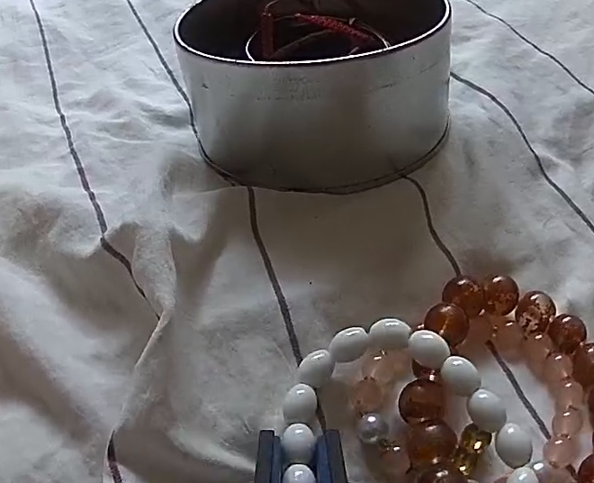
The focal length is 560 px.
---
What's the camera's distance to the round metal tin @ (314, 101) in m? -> 0.162
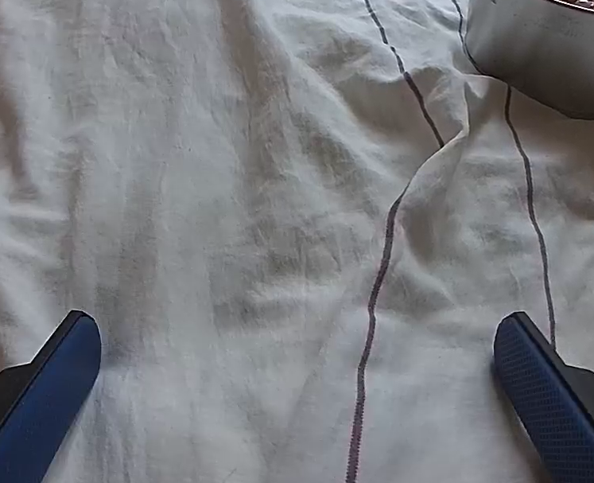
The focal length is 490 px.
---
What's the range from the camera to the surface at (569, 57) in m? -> 0.159
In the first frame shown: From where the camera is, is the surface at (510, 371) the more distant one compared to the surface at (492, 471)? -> yes
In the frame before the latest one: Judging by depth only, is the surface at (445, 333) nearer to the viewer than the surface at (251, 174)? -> yes
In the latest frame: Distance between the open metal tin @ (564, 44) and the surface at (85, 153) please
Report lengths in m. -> 0.178
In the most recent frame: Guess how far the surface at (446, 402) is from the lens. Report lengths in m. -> 0.105
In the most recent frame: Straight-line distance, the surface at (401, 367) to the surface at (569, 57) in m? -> 0.137
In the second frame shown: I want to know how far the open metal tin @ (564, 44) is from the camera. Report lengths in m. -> 0.156
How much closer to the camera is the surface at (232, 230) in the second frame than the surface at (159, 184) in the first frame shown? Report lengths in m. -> 0.031
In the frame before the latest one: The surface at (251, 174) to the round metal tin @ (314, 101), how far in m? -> 0.037
